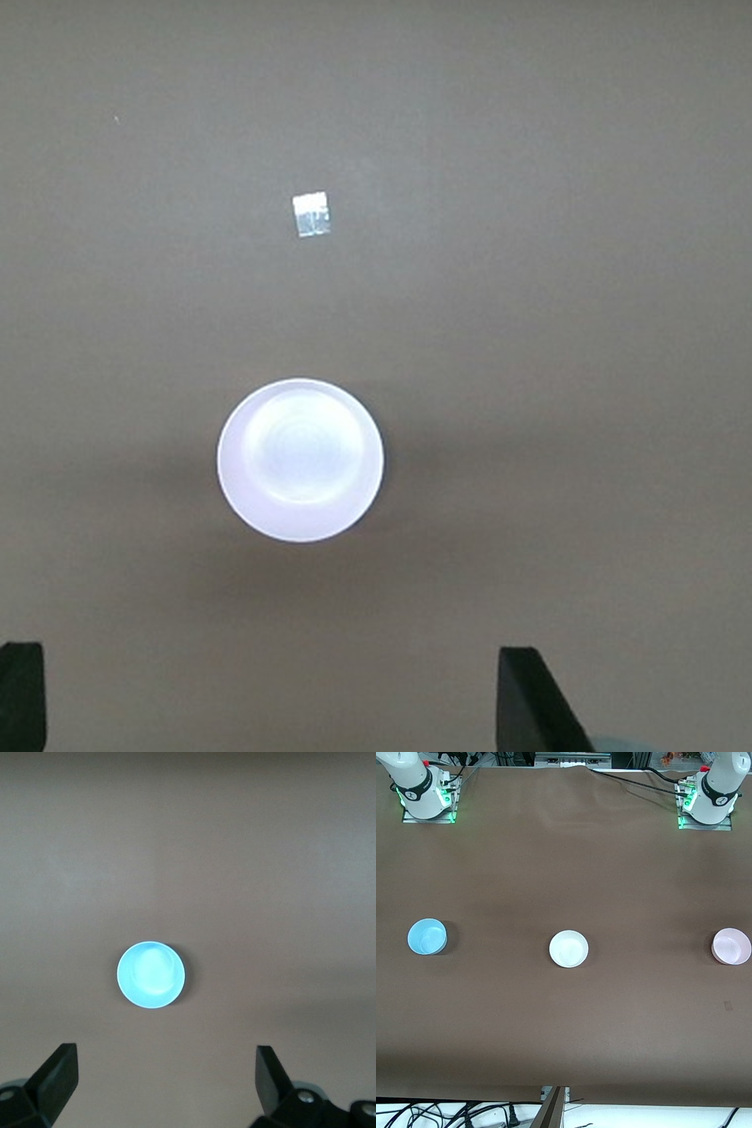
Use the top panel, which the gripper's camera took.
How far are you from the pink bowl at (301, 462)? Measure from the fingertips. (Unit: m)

That's about 0.429 meters.

